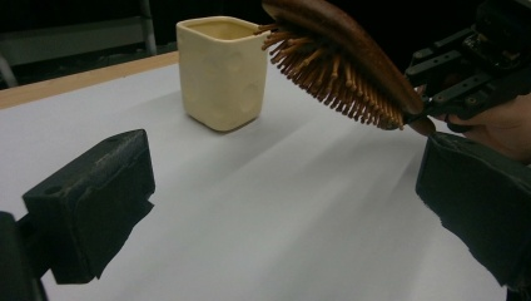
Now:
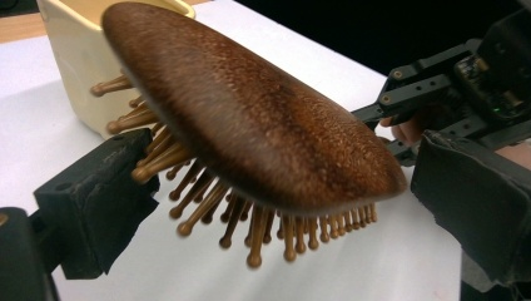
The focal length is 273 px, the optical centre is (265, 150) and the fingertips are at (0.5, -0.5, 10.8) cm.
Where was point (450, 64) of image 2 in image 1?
[459, 42]
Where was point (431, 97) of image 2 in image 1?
[447, 66]
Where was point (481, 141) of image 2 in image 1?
[487, 86]
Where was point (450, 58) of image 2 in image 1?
[458, 37]
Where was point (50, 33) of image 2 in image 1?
[181, 51]
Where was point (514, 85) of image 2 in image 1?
[506, 46]
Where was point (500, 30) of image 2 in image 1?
[486, 12]
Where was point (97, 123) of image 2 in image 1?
[203, 114]
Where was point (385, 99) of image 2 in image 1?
[410, 71]
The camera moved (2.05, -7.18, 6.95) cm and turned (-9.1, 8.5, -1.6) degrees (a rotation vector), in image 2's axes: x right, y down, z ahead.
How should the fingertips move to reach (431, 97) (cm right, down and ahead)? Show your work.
Same point in image 1: (447, 66)
Lens distortion: small
Without the rotation = (447, 66) rotated by (9.1, -8.5, 1.6) degrees = (405, 30)
Disparity in y = 30 - 97 = -67 px
Pixels from centre = 30 - 150 = -120 px
Depth = (focal length * move down - pixels from centre * move ahead) / disparity = (273 * (-7.18) - (-120) * 6.95) / (-67) = (-1960.14 - (-834)) / (-67) = -1126.14 / (-67) = 16.8 cm
Right of the camera = (x - centre x) * depth / focal length = (431 - 265) * 16.8 / 273 = 10.2 cm
Down from the camera = (y - centre y) * depth / focal length = (97 - 150) * 16.8 / 273 = -3.3 cm
Offset = (right, down, depth) - fingertips = (10.2, -3.3, 16.8) - (0.5, -0.5, 10.8) = (9.7, -2.8, 6.0) cm
Between the fingers? no
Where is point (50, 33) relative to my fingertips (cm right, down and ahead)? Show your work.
Same point in image 1: (181, 51)
Lens distortion: small
Without the rotation = (181, 51) rotated by (9.1, -8.5, 1.6) degrees = (129, -13)
Disparity in x = 129 - 50 = 79 px
Pixels from centre = 129 - 265 = -136 px
Depth = (focal length * move right - pixels from centre * move ahead) / disparity = (273 * 2.05 - (-136) * 6.95) / 79 = (559.65 - (-945.2)) / 79 = 1504.85 / 79 = 19.0 cm
Right of the camera ~ -15.1 cm
Down from the camera ~ -8.3 cm
Offset = (right, down, depth) - fingertips = (-15.1, -8.3, 19.0) - (0.5, -0.5, 10.8) = (-15.6, -7.8, 8.2) cm
Between the fingers? no
